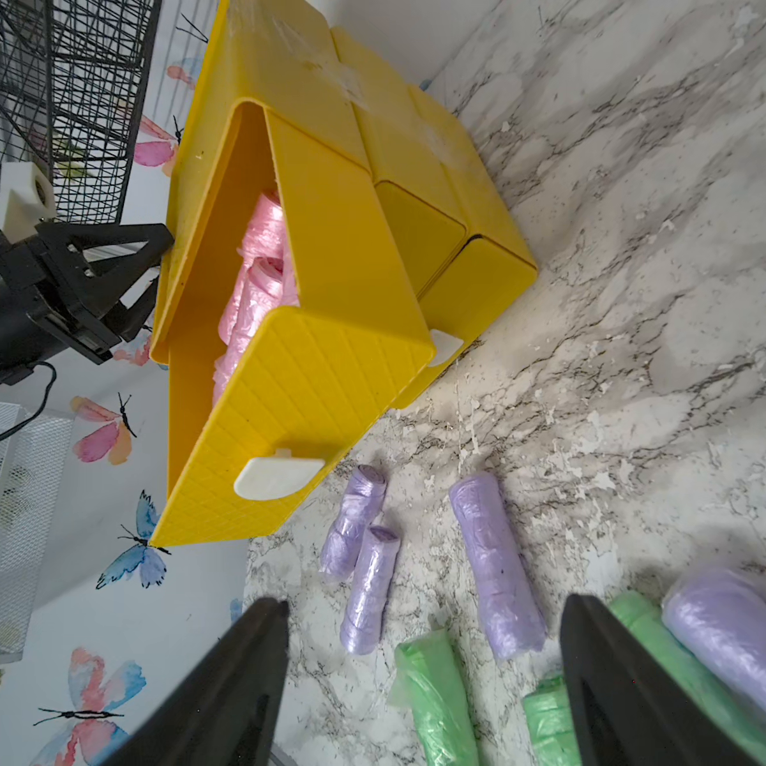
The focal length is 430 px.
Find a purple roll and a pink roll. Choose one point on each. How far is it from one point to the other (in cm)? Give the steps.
Purple roll: pixel (509, 613), depth: about 26.2 cm
Pink roll: pixel (267, 225), depth: about 25.4 cm
Gap in the image plane: about 26.3 cm
Depth gap = 26.2 - 25.4 = 0.8 cm
Straight-line distance = sqrt(gap in the image plane^2 + depth gap^2) = sqrt(26.3^2 + 0.8^2) = 26.3 cm
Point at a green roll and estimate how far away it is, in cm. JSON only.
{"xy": [429, 684], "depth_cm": 29.6}
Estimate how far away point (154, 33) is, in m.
0.344
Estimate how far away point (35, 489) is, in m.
0.507
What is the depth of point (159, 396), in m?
0.760
